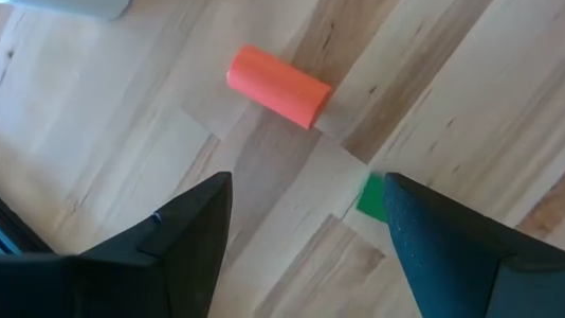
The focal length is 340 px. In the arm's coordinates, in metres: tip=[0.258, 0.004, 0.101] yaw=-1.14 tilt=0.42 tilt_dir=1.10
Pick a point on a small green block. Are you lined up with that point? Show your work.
Small green block: pixel (372, 197)
Where the gripper would land: (347, 155)
Offset right in the image ≈ 0.016 m
Offset up in the image ≈ -0.024 m
Image right, in the arm's axes = (cos(yaw), sin(yaw)) = (cos(-1.14), sin(-1.14)) = (0.418, -0.909)
Image up, in the arm's axes = (-sin(yaw), cos(yaw)) = (0.909, 0.418)
Move = offset right * image right + offset up * image up = 0.016 * (0.418, -0.909) + (-0.024) * (0.909, 0.418) = (-0.015, -0.025) m
Target = tip + move = (0.258, 0.004) + (-0.015, -0.025) = (0.243, -0.021) m
Length of the move = sqrt((-0.015)^2 + (-0.025)^2) = 0.029 m
Lined up (within 0.02 m)? 0.029 >= 0.02, so no
